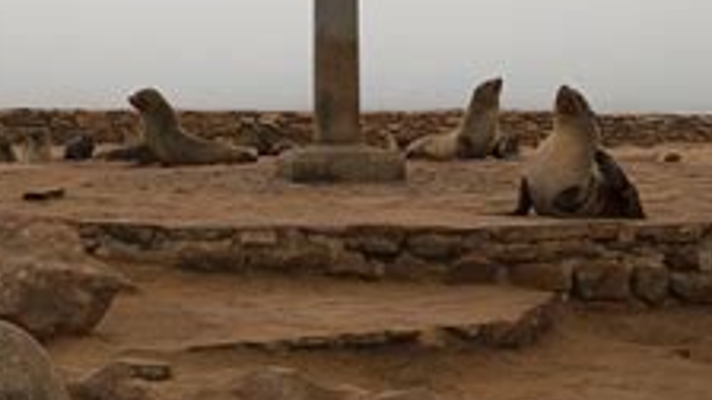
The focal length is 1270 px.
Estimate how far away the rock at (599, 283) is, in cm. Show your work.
Edge pixels: (573, 279), (630, 279)
True span ≈ 35.9 cm
Span in pixels = 630 - 573 = 57 px
Distance = focal length · true span / span in pixels = 1270 · 35.9 / 57 = 799.9 cm
